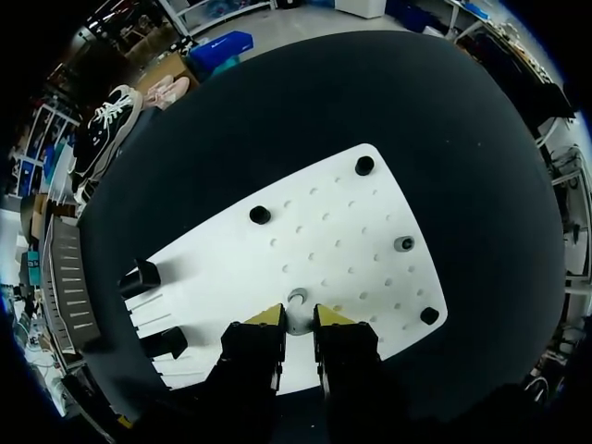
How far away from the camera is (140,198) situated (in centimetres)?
16.5

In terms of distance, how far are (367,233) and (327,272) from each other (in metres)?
0.04

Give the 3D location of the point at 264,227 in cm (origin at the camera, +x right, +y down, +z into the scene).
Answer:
(-2.5, -0.4, 13.6)

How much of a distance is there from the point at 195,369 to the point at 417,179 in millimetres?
262

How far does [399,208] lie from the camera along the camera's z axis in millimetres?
127

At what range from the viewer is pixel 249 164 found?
0.492 ft

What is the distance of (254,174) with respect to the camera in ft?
0.49

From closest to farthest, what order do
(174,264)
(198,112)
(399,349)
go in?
1. (399,349)
2. (174,264)
3. (198,112)

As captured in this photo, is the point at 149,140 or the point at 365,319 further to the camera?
the point at 149,140

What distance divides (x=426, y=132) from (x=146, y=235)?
29.5 cm

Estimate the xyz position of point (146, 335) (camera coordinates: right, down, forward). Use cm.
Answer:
(-17.0, 11.4, 14.3)

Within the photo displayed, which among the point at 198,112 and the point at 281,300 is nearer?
the point at 281,300

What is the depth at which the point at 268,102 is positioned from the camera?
0.508 feet

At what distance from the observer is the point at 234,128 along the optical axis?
0.16 metres

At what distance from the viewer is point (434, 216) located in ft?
0.42

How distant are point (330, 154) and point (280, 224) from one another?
0.221 ft

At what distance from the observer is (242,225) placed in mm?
138
